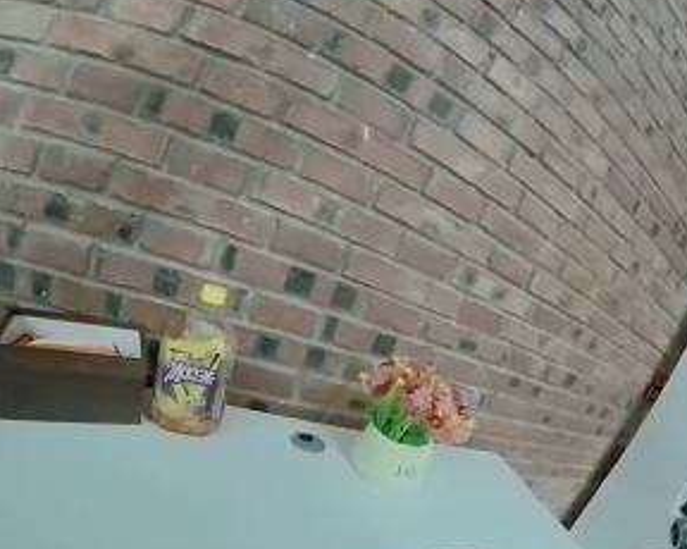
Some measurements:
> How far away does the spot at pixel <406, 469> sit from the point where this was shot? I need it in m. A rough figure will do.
The camera is 0.50 m from the spot at pixel <406, 469>.
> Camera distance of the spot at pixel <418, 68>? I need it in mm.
Approximately 582 mm.
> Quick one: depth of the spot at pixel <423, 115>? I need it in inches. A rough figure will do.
24 in or so.
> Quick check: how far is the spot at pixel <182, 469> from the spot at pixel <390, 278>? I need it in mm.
Estimated: 435 mm.
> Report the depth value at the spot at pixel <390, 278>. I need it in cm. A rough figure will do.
Estimated at 64 cm.
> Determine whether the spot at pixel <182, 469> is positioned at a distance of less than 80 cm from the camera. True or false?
True
